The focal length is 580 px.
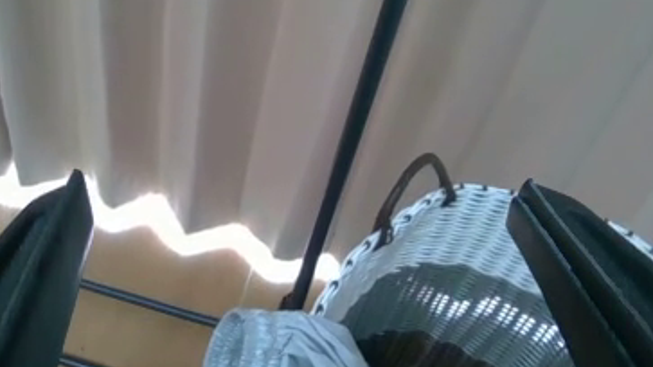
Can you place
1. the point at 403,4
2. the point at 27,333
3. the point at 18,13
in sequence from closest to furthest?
1. the point at 27,333
2. the point at 403,4
3. the point at 18,13

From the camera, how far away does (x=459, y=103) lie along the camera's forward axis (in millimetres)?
988

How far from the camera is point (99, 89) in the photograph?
3.244 feet

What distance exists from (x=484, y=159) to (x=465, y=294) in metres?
0.252

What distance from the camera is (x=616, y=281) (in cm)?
16.5

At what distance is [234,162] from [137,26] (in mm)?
297

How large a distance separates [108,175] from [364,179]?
1.599 feet

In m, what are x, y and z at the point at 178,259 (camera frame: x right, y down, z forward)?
(-0.276, 0.144, 1.071)

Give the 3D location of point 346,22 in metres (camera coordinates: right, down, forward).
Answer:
(0.028, -0.241, 0.912)

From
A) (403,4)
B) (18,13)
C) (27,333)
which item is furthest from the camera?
(18,13)

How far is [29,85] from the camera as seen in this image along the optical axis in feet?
3.202

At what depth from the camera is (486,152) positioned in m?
1.045

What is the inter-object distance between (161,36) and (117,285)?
1.416ft

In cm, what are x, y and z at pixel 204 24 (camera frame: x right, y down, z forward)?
(-19.2, -24.8, 92.0)

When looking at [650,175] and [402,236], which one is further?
[650,175]

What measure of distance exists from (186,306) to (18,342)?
2.939 feet

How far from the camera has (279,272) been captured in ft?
3.648

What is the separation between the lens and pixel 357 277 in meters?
0.704

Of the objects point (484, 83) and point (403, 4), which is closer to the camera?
point (403, 4)

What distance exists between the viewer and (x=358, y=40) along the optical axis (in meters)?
0.928

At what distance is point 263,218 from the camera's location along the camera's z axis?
3.806 feet

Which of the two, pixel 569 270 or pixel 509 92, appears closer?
pixel 569 270

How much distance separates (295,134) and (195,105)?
0.183 metres
